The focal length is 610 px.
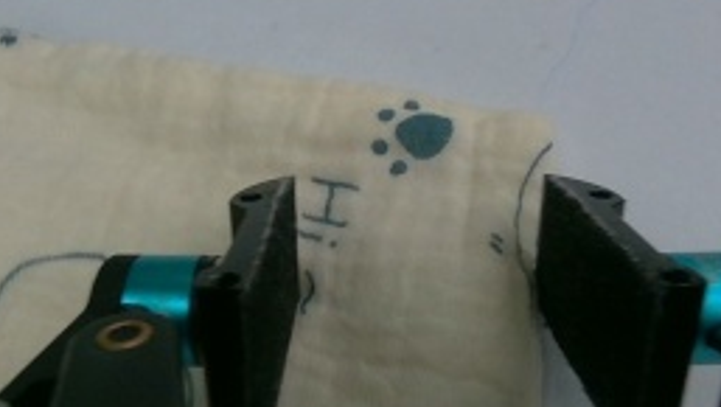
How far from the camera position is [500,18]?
14.0 cm

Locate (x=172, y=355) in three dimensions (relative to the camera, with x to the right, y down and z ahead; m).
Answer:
(-0.019, 0.016, 0.063)

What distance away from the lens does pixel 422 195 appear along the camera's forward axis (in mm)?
98

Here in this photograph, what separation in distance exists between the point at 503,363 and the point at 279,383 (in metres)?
0.04

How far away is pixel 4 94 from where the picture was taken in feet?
0.38

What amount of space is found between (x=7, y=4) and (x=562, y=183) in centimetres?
13.6

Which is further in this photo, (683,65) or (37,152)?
(683,65)

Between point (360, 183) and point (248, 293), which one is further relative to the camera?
point (360, 183)

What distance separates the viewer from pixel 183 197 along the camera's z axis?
100 millimetres

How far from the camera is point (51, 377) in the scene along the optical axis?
0.06 meters

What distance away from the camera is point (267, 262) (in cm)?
7.8

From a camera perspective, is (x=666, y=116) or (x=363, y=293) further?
(x=666, y=116)

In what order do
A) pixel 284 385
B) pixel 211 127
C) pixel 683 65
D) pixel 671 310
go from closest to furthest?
pixel 671 310
pixel 284 385
pixel 211 127
pixel 683 65

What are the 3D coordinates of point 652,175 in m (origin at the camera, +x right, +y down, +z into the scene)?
(0.057, -0.005, 0.119)

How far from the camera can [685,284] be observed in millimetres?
66

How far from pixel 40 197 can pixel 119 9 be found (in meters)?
0.06

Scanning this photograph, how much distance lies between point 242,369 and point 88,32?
10.4 centimetres

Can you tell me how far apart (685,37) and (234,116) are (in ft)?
0.33

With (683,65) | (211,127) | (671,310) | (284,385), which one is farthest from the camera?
(683,65)

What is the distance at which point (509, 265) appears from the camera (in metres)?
0.10

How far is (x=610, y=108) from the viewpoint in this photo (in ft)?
0.42

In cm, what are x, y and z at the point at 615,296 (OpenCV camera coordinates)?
(3.1, 1.1, 7.4)
